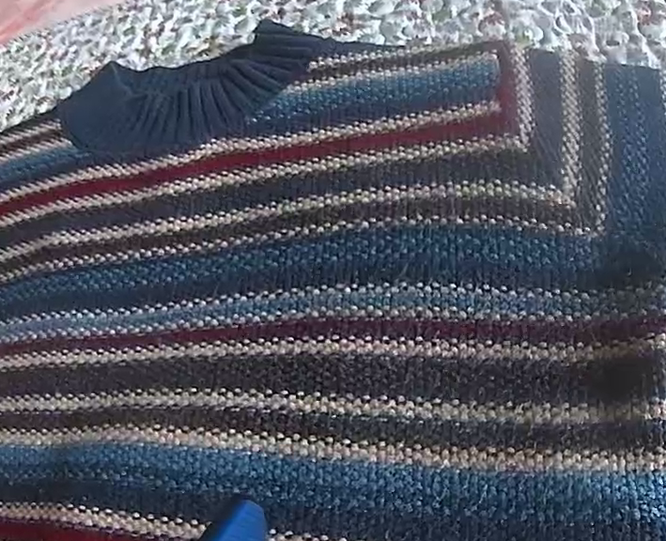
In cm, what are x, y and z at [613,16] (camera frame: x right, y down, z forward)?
(16.8, -17.0, 31.4)

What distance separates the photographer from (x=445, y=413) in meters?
0.212

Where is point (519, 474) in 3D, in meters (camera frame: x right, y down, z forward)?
(0.065, 0.074, 0.190)

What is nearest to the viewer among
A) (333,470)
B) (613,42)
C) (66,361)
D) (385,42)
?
(333,470)

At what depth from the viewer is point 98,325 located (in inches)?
10.90

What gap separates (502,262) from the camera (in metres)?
0.234

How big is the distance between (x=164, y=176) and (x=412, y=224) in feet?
0.477

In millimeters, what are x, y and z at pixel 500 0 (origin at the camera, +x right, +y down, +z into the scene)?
(99, -181, 341)

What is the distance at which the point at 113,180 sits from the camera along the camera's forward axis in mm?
323

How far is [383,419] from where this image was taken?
21.7 cm

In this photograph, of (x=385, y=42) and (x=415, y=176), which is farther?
(x=385, y=42)

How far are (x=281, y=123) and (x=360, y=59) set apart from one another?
0.059m

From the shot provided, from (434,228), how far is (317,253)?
54 mm

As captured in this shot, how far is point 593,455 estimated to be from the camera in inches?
7.25

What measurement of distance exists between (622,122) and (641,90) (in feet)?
0.104

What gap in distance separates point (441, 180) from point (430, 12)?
0.527 ft

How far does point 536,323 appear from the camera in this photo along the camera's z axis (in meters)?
0.216

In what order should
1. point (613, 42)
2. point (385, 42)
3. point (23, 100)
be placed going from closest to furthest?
1. point (613, 42)
2. point (385, 42)
3. point (23, 100)

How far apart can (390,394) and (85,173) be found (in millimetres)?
236

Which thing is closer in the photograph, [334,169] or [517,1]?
[334,169]

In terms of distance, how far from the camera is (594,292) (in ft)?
0.696

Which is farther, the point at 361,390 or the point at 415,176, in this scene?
the point at 415,176

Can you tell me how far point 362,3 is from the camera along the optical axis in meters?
0.374
